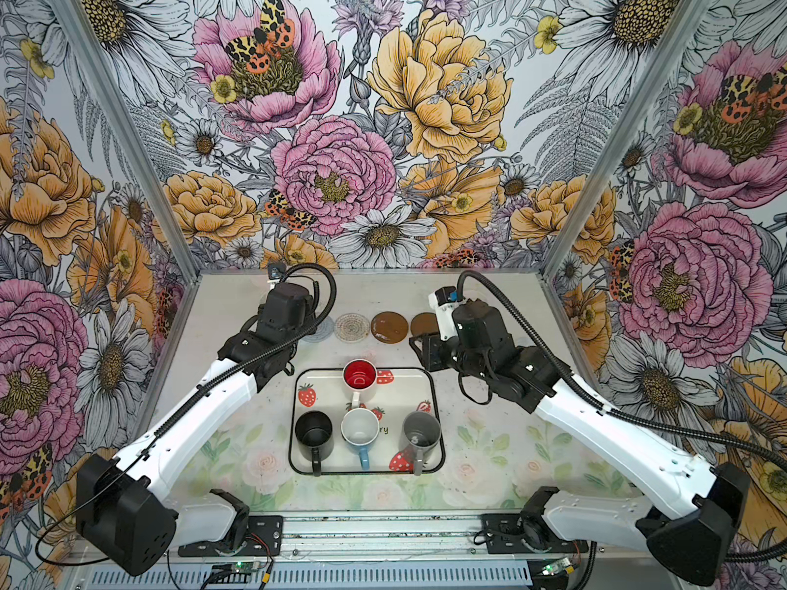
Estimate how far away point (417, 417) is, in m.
0.802
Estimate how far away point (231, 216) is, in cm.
112.7
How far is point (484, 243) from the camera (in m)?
1.211
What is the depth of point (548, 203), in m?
1.103
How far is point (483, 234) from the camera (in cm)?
118.7
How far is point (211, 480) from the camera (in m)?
0.822
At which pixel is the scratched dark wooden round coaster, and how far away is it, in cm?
(388, 326), 109.9 cm
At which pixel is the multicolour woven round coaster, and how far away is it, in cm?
(350, 328), 109.4 cm
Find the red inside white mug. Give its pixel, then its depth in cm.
(359, 374), 95.7 cm
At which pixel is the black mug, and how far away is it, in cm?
(315, 429), 87.9 cm
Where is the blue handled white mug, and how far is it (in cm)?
(360, 426), 86.0 cm
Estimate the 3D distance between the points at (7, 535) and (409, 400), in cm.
78.6
